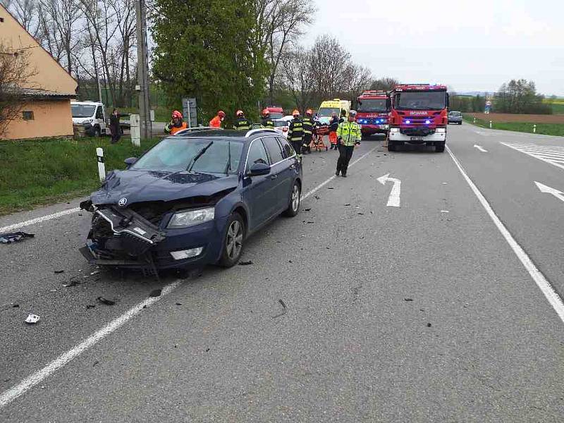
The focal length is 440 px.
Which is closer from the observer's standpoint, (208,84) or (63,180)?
(63,180)

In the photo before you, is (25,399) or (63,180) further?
(63,180)

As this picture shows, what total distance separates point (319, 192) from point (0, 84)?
29.4 feet

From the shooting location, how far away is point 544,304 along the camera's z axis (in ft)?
14.9

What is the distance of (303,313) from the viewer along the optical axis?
4316mm

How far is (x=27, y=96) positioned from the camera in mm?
14734

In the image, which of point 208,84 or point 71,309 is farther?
point 208,84

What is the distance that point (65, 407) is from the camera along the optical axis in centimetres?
288

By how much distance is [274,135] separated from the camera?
25.8 ft

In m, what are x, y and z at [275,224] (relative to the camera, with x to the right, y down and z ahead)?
(-0.12, 0.23, 7.79)

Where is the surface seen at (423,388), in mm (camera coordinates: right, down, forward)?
(1006, 1261, 3158)

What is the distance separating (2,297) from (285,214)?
4833 mm

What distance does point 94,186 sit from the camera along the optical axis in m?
11.3

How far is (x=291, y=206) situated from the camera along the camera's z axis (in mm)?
8141

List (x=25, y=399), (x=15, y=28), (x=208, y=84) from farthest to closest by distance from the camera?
(x=15, y=28)
(x=208, y=84)
(x=25, y=399)

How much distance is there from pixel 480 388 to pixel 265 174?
3.98 meters

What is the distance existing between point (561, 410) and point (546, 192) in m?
9.76

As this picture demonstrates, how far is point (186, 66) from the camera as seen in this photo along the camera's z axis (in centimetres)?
1831

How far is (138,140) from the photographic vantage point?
53.2 feet

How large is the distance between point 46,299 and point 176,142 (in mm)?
3032

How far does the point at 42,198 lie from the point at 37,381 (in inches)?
296

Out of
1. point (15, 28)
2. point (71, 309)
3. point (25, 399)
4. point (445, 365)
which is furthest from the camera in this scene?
point (15, 28)

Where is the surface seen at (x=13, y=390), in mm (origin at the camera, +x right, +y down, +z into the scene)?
(-1826, 1221, 3021)
